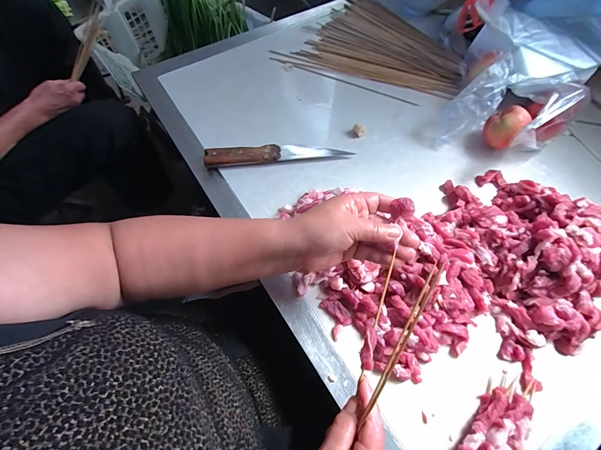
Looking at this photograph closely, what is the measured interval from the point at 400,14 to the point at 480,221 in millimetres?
557

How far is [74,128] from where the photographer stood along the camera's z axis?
56.2 centimetres

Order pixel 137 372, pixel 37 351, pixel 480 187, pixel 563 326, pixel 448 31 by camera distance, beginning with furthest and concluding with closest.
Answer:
pixel 448 31, pixel 480 187, pixel 563 326, pixel 137 372, pixel 37 351

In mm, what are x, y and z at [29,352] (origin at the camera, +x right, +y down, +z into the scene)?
(-175, 83, 198)

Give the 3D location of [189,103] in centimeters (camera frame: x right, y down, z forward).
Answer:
(-20.4, -22.3, 56.2)

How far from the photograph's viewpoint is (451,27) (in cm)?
64.3

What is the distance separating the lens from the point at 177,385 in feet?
0.840

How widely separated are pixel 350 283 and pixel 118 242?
278 millimetres

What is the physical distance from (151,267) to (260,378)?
9.14 inches

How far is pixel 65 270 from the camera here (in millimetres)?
251

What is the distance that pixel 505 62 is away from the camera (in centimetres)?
49.4

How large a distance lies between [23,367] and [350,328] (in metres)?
0.318

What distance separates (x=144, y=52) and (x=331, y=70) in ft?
2.012

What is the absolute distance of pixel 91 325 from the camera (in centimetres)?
24.8

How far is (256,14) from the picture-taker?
805 mm

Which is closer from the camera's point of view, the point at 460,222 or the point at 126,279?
the point at 126,279

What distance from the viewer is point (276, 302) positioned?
0.413 metres

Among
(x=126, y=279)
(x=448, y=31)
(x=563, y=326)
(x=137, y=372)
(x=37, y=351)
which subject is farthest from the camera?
(x=448, y=31)

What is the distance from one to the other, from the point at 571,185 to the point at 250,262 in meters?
0.563

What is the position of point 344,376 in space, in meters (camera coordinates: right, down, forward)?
(0.053, 0.183, 0.369)

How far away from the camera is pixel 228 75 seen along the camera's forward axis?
593mm

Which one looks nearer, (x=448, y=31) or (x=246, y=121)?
(x=246, y=121)

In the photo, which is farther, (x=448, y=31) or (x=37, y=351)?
(x=448, y=31)
